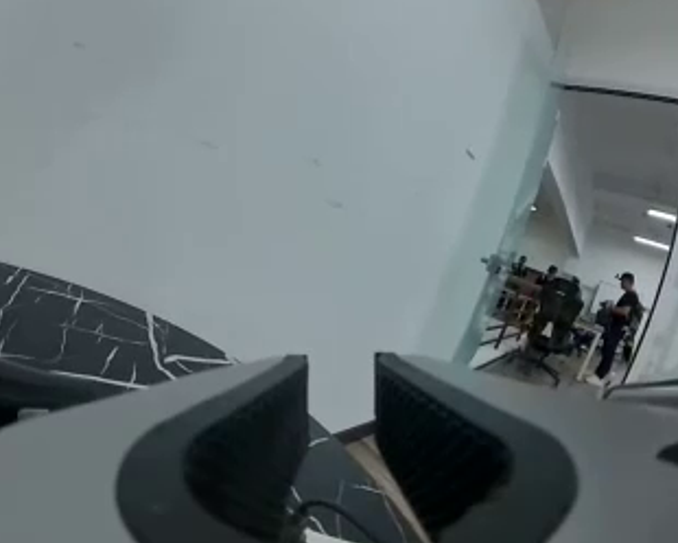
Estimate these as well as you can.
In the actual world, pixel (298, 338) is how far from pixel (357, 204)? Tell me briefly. Around 0.403 m, point to point.
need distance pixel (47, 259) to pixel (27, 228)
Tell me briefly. Best guess: 0.060 m.
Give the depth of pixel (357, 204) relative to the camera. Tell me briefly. Looks like 0.879 m.
